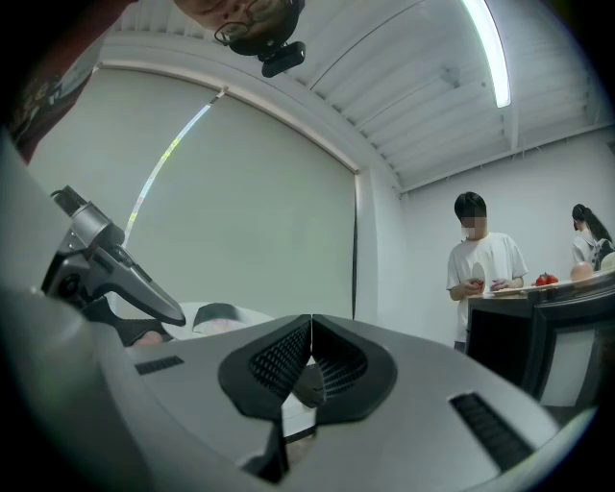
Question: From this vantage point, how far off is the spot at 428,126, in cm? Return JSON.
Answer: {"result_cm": 114.5}

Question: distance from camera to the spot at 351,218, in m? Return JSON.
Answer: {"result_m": 1.500}

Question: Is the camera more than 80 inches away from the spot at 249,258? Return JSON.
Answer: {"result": false}

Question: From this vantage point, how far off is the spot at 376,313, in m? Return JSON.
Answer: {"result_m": 1.109}

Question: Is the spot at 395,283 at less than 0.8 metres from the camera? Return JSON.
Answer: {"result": false}

